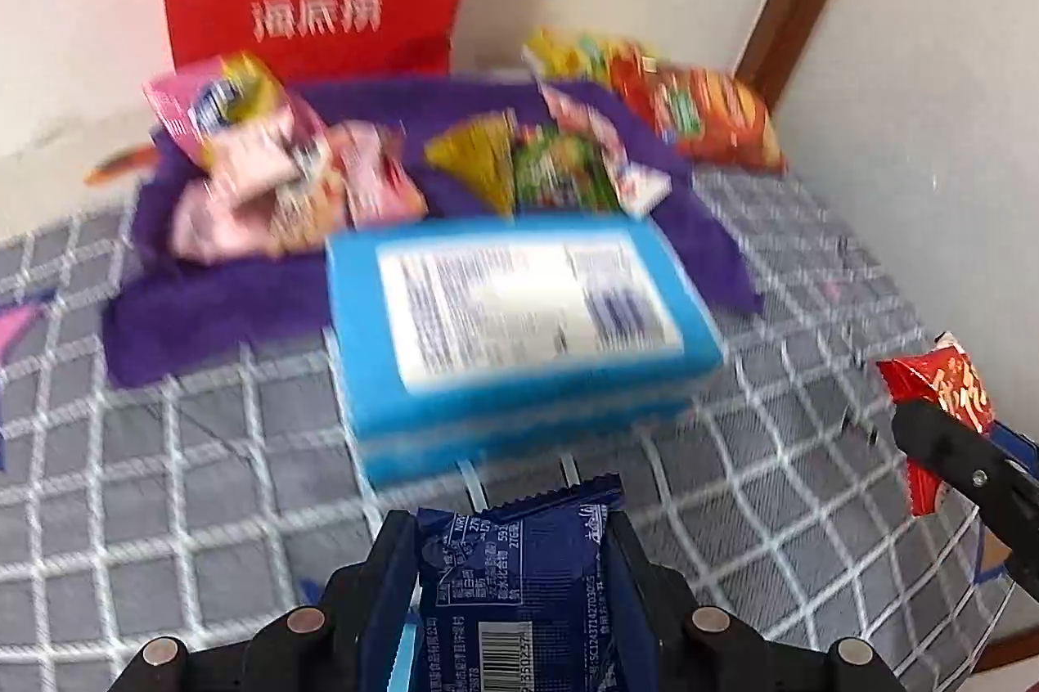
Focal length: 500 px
Suppose the image is rotated 180 degrees. Which of the light blue pack or the dark blue snack packet at pixel (516, 642) would end up nearer the bottom edge?
the light blue pack
If a marble started at the purple cloth at pixel (185, 313) and rolled straight toward the left edge of the photo, would it cross the photo's centre line?
no
Subtracting the camera distance of the dark blue snack packet at pixel (516, 642) from that of the light blue pack, is the result negative or positive?
positive
A robot reported the dark blue snack packet at pixel (516, 642) as the less distant object compared with the light blue pack. Was that report accurate?
yes
